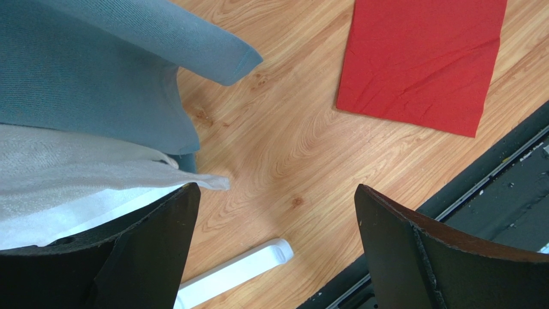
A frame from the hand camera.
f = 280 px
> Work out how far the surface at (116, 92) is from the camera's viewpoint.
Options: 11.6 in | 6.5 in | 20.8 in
6.5 in
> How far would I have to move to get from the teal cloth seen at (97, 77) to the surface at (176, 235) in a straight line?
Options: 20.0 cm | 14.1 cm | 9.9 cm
9.9 cm
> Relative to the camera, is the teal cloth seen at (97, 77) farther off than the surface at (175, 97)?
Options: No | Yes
No
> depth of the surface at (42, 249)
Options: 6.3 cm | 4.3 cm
6.3 cm
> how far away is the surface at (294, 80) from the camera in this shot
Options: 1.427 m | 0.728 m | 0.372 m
0.372 m
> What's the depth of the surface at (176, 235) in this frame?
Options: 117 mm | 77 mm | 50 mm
117 mm
